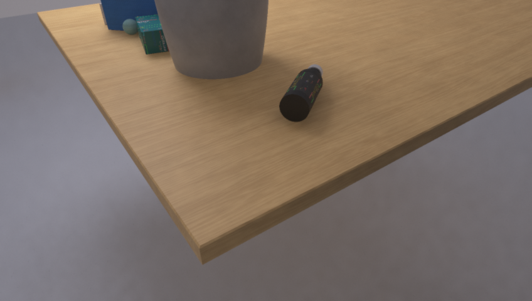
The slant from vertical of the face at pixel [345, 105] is 90 deg.
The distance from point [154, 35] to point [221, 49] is 9 in.
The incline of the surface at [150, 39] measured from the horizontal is 90 deg.
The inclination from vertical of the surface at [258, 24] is 6 deg.
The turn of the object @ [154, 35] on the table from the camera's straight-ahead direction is 22 deg.
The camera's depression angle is 35 deg.
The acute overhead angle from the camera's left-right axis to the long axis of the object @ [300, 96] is 71 deg.
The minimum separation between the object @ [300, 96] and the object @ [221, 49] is 5 in.
